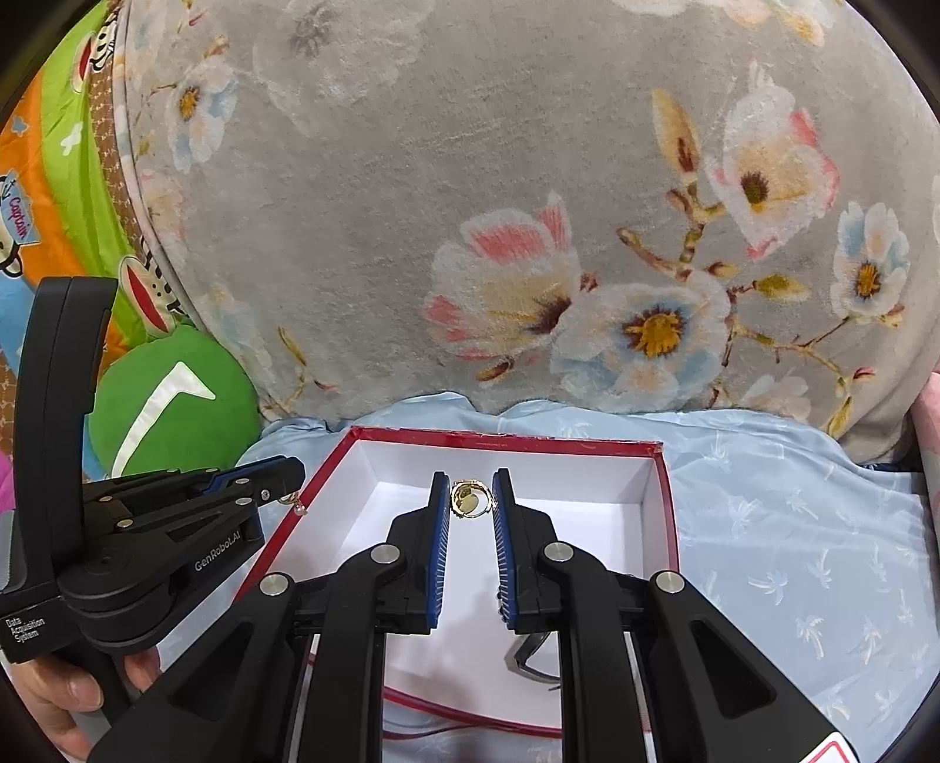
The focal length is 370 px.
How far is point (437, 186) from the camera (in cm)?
29.9
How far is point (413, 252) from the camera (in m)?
0.354
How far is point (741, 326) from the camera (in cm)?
32.6
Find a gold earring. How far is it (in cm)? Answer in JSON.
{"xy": [468, 499], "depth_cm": 12.9}
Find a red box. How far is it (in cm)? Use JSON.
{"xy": [666, 499], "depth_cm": 26.0}
